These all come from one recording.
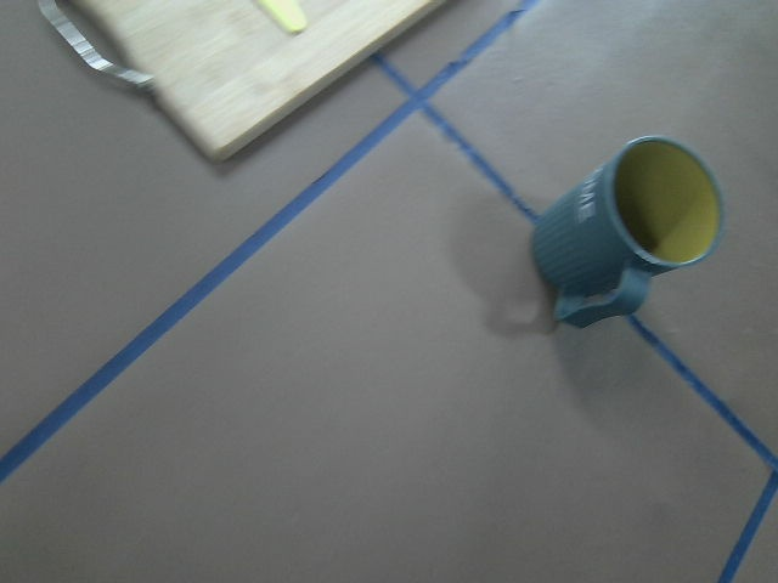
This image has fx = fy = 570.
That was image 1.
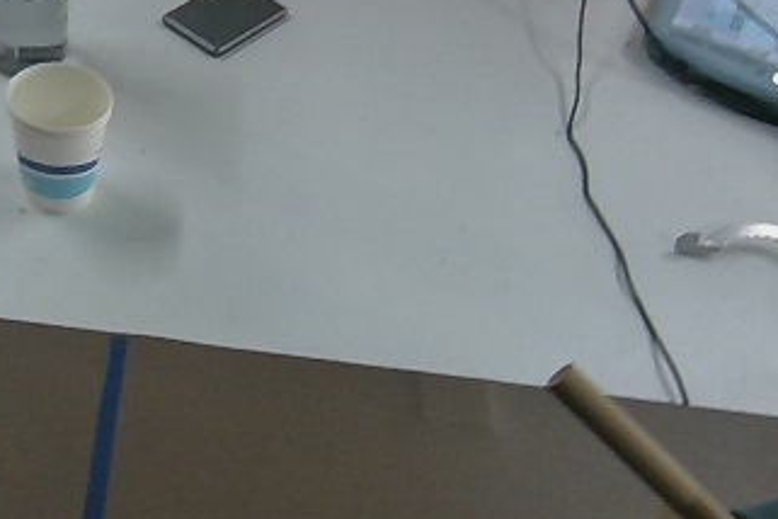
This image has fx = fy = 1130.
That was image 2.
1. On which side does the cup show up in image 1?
right
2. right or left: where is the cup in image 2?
left
